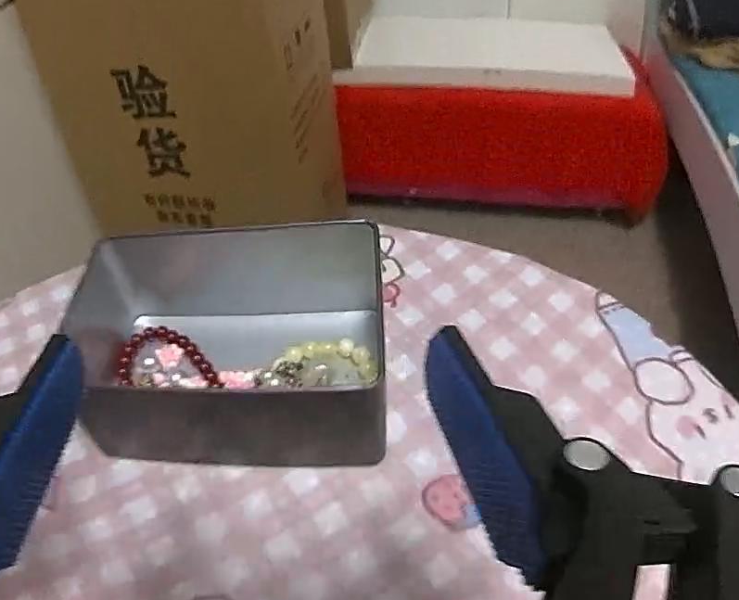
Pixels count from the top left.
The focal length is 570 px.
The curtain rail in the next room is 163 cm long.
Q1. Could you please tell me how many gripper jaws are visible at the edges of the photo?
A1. There are two gripper jaws visible.

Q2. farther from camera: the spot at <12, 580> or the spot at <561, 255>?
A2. spot at <561, 255>

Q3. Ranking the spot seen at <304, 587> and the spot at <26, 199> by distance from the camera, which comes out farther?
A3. spot at <26, 199>

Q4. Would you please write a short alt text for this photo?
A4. A gripper with blue-lined jaws approaches an open metal tin of beaded jewellery on a pink checked tablecloth.

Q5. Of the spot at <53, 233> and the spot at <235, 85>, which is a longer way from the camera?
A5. spot at <53, 233>

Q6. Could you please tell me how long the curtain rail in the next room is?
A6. It is 163 cm long.

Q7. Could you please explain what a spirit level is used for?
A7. A spirit level is used to check whether a surface is perfectly horizontal or vertical.

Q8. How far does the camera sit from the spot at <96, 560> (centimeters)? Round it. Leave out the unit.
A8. 23

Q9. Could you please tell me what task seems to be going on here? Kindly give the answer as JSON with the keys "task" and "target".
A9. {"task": "reaching toward a container, perhaps to pick it up or handle what is inside", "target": "open metal tin holding beaded jewellery"}

